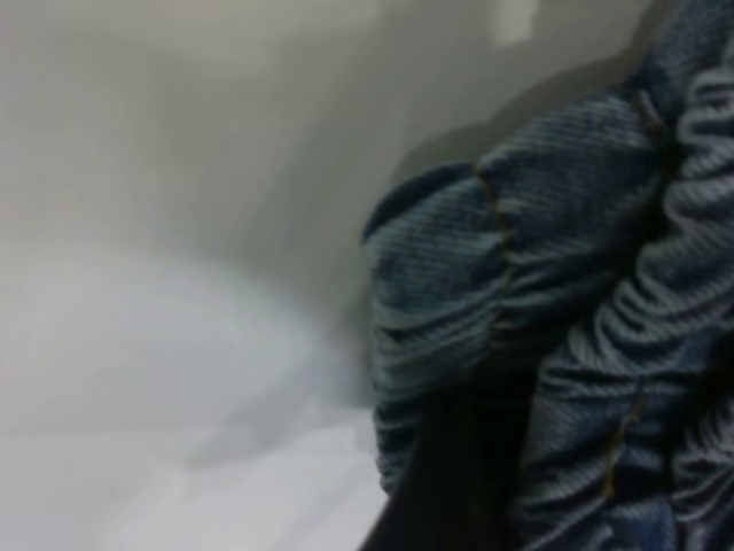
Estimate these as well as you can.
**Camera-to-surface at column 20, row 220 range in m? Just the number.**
0.093

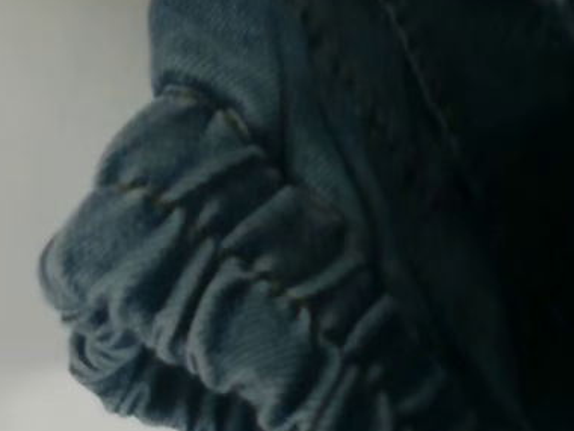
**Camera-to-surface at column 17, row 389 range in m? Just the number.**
0.238

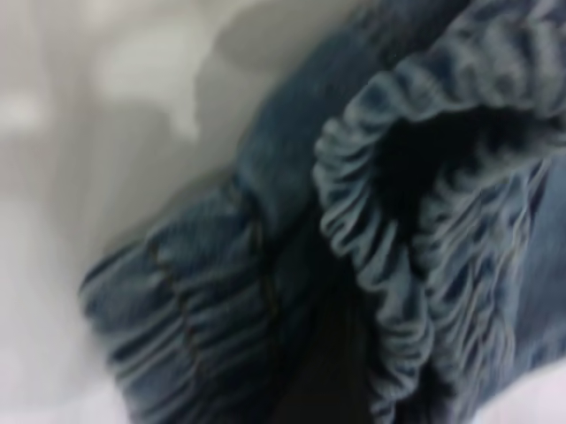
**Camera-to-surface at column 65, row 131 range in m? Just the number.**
0.111

